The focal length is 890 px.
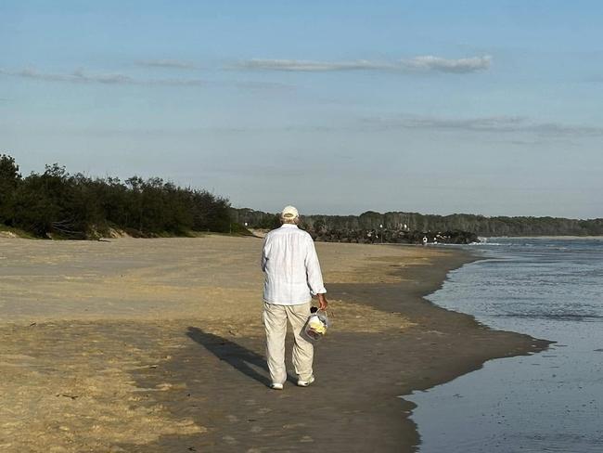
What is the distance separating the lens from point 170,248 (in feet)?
164

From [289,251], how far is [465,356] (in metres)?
4.08

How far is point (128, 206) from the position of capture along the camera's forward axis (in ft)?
243

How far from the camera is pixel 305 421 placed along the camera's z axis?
8.33 meters

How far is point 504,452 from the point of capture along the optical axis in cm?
730

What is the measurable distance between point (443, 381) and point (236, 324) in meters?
5.88

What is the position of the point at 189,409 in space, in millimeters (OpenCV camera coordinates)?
(-1100, 1802, 8750)

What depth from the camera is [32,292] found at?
63.3 ft

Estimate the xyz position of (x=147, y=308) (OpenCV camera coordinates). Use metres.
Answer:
(-3.11, 1.65, 17.92)

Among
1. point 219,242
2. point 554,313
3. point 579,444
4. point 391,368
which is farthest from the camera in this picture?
point 219,242

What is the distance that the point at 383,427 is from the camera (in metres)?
8.26

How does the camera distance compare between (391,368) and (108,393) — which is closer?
(108,393)

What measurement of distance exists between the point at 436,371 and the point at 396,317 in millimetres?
6667

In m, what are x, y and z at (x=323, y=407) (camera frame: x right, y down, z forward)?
(0.22, 1.83, 9.00)

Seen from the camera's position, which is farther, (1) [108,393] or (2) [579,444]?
(1) [108,393]

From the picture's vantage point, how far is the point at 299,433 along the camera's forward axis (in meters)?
7.86

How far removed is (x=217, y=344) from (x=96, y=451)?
6.40 m

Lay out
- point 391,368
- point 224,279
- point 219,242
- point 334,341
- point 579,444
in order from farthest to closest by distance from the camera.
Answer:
point 219,242 → point 224,279 → point 334,341 → point 391,368 → point 579,444

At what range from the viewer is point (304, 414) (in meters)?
8.67

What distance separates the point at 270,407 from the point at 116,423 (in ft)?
5.49

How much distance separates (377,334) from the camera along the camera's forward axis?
49.8ft

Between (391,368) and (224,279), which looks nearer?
(391,368)

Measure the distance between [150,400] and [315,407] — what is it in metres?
1.70
